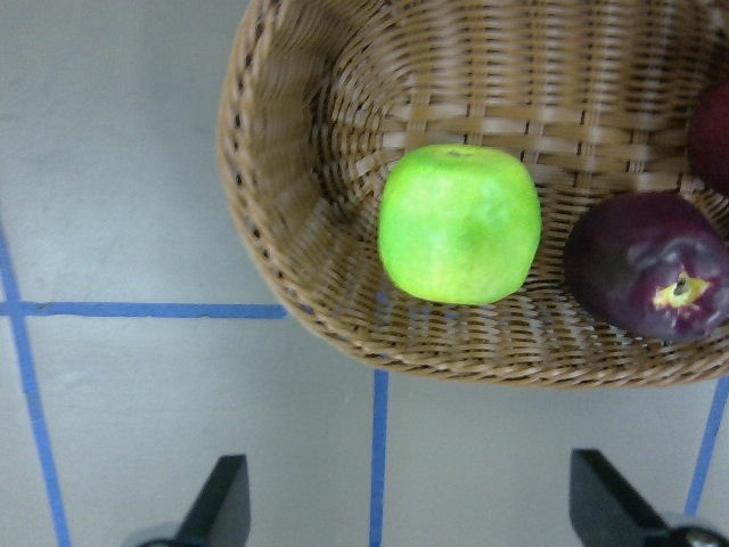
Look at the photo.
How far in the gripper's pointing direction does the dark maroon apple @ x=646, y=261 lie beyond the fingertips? I'd say 106 mm.
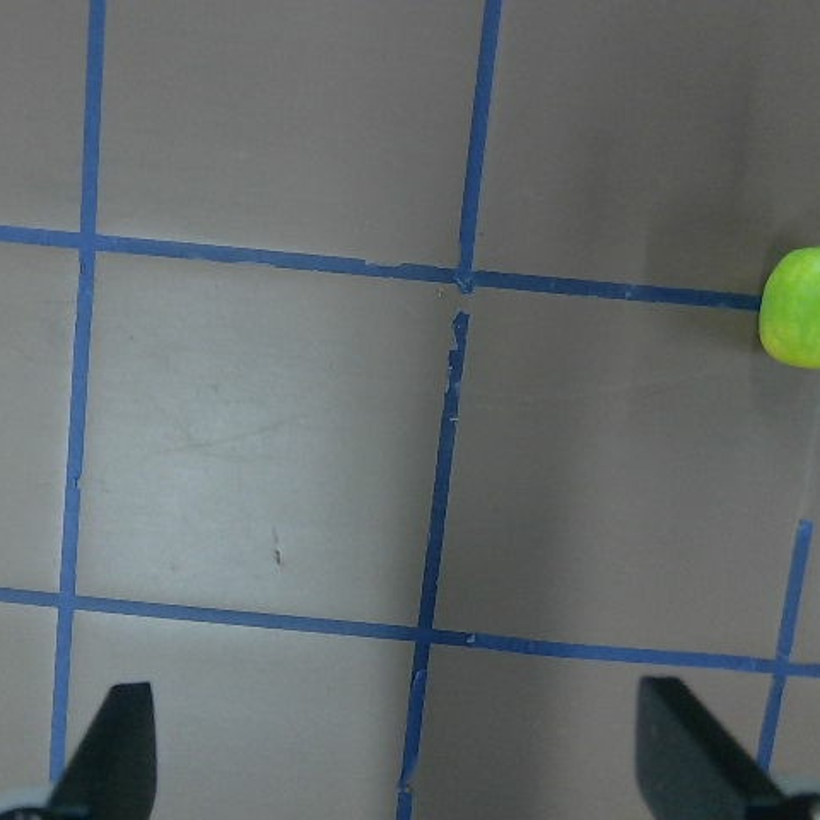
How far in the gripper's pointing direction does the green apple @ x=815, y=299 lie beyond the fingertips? I'd say 288 mm.
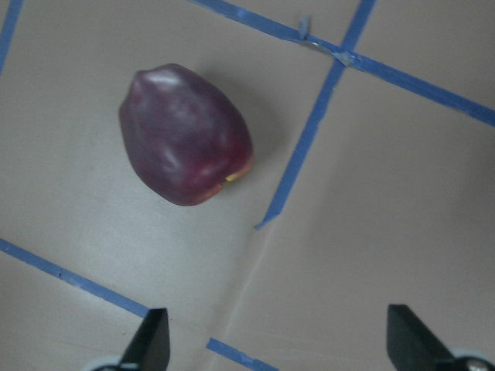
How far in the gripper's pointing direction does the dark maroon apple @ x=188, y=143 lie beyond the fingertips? I'd say 72 mm.
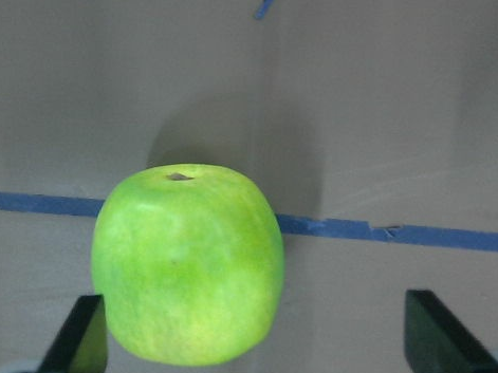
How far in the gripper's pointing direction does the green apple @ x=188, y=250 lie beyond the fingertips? I'd say 18 mm.
